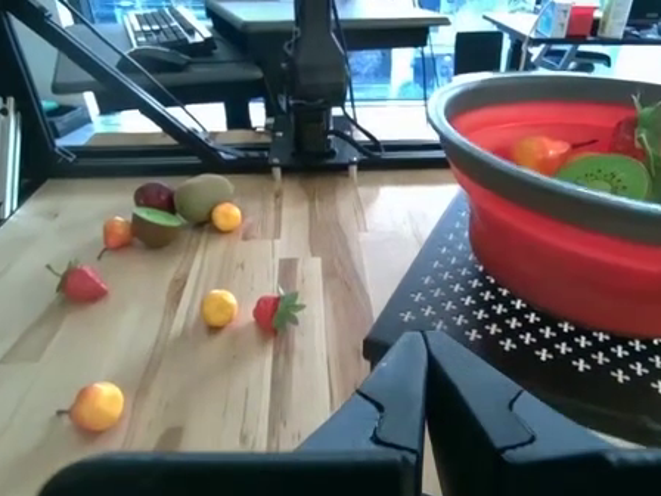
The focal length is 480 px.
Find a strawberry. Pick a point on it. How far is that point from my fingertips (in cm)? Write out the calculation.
Where the fingertips would meet: pixel (430, 346), depth ~ 10.9 cm
Strawberry: pixel (81, 285), depth ~ 42.7 cm
Ahead = object depth - fingertip depth = 42.7 - 10.9 = 31.8 cm
Right of the fingertips ~ -28.3 cm
Down from the fingertips ~ 0.0 cm
Total distance = sqrt(ahead**2 + right**2 + down**2) = sqrt(31.8**2 + (-28.3)**2 + 0.0**2) = 42.6 cm
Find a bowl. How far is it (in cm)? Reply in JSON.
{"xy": [645, 270], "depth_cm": 17.1}
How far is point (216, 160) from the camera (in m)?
0.668
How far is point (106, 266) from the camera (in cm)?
48.3
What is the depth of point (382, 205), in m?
0.613
